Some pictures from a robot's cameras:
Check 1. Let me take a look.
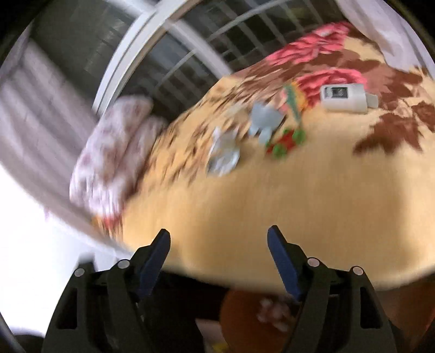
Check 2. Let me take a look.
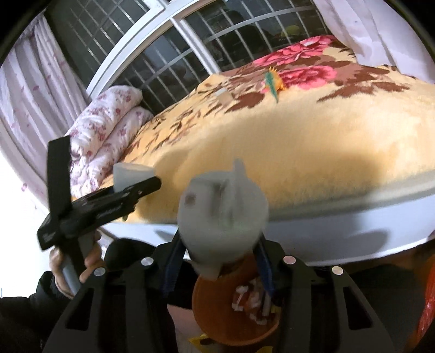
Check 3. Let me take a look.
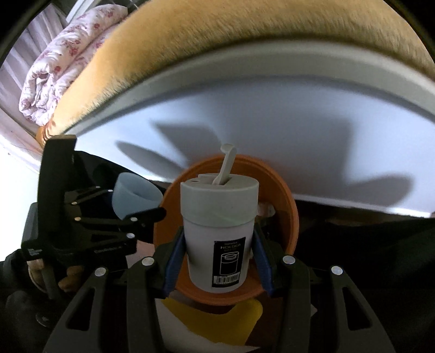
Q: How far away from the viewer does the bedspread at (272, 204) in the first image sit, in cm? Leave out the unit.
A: 17.4
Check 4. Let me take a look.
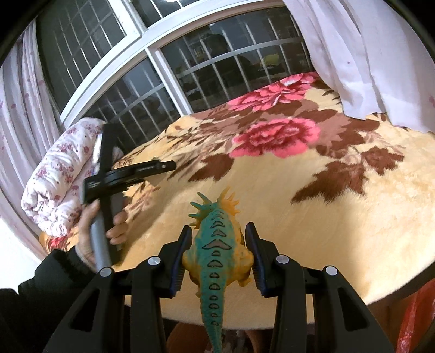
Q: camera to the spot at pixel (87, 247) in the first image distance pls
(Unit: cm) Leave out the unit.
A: 74.7
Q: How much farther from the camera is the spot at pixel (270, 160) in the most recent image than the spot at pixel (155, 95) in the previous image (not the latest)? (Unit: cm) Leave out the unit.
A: 15.8
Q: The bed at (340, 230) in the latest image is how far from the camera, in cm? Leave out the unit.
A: 12.6
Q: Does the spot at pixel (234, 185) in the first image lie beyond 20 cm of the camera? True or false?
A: true
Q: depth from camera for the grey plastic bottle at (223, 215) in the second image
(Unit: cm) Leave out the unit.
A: 8.6
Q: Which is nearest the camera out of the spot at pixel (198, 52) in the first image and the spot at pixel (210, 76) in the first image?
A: spot at pixel (198, 52) in the first image
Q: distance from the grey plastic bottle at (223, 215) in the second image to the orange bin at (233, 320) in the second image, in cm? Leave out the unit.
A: 50.3
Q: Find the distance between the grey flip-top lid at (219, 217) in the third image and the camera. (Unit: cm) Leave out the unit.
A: 8.7
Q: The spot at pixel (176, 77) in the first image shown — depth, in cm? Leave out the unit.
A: 75.6
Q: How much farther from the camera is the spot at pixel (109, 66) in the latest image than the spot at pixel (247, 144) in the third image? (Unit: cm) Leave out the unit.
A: 24.1
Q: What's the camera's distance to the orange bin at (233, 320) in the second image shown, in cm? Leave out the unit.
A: 39.5
